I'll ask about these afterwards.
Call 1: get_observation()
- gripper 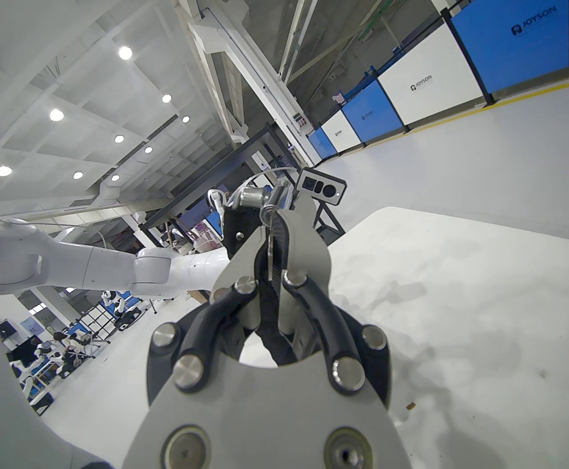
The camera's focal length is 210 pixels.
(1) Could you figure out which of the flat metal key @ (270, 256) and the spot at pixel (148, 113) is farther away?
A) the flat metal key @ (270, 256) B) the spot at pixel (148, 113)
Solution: B
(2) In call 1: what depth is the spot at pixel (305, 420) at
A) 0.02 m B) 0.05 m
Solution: B
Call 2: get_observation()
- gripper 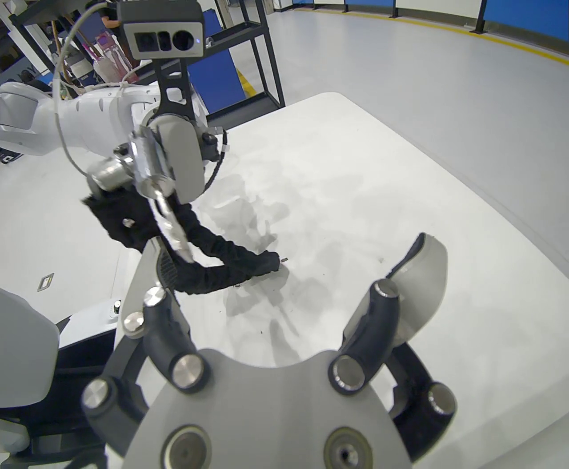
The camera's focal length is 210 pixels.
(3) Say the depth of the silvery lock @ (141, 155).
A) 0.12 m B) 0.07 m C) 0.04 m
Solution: A
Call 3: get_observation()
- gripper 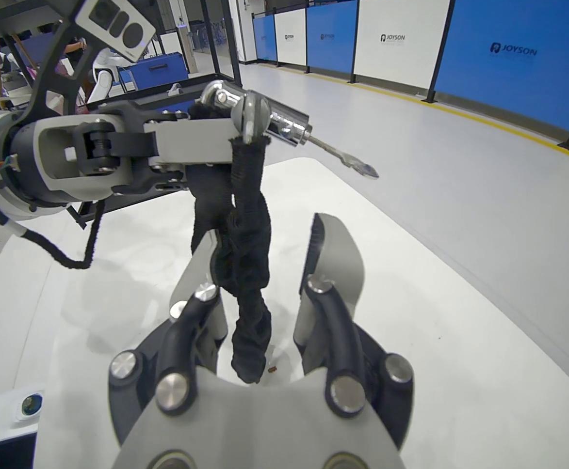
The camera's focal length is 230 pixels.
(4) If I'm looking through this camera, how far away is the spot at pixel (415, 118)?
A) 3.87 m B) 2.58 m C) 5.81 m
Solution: B
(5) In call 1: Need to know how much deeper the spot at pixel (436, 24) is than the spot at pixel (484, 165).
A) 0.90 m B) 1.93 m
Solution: A
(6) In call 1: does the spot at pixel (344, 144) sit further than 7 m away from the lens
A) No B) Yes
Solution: A
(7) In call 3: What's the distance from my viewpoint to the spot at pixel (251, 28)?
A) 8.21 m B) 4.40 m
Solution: B
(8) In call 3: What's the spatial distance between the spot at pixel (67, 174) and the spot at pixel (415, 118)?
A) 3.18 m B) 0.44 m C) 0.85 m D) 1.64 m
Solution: A
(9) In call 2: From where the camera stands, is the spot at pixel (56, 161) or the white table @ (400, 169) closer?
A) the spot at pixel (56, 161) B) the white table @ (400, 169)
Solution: B
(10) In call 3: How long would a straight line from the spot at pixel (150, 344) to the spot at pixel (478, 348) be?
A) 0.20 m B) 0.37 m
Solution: B
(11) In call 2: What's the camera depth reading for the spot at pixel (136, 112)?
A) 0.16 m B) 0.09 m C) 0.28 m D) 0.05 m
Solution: C
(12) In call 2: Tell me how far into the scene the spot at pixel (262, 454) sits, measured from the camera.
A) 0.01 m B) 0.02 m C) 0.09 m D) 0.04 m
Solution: D
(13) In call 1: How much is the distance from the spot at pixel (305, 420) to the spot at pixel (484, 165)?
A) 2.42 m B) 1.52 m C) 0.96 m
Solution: A
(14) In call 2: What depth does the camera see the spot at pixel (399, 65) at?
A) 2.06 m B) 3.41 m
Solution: A
